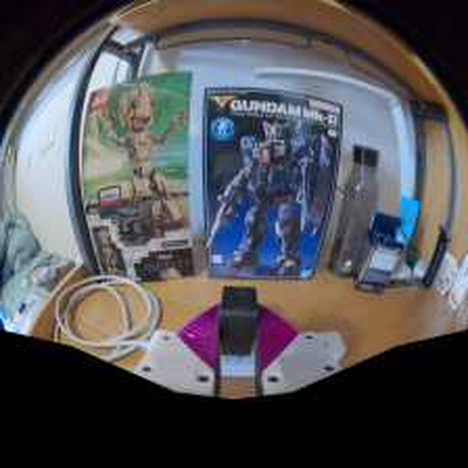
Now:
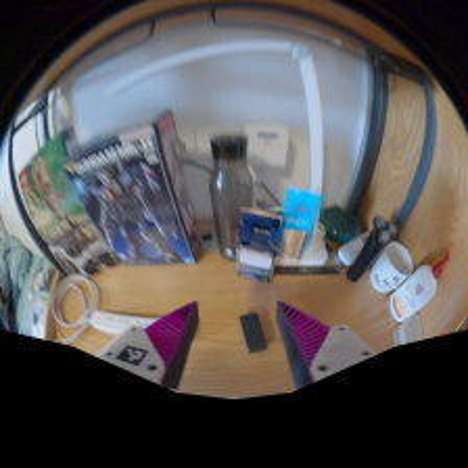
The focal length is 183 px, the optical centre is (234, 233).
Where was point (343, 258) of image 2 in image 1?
[419, 271]
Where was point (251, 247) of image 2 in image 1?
[386, 244]
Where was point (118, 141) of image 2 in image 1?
[306, 102]
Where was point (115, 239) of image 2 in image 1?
[230, 225]
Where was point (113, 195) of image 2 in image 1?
[271, 156]
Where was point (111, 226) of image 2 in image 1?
[237, 203]
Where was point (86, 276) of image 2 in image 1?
[136, 281]
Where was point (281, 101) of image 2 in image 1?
[369, 140]
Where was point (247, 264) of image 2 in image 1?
[375, 267]
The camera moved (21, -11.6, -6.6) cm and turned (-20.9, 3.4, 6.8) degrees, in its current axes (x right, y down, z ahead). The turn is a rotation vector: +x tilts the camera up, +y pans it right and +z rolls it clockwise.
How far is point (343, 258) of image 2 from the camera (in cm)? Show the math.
In image 1: (419, 271)
Lens distortion: too large to triangulate
Depth ≈ 35.9 cm
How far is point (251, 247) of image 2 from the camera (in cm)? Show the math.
In image 1: (386, 244)
Lens distortion: too large to triangulate
Depth ≈ 29.2 cm
